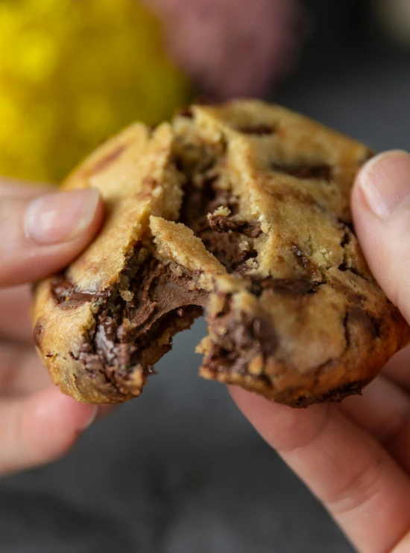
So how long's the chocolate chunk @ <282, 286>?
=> 1.3 centimeters.
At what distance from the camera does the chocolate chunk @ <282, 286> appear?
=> 15.2 centimeters.
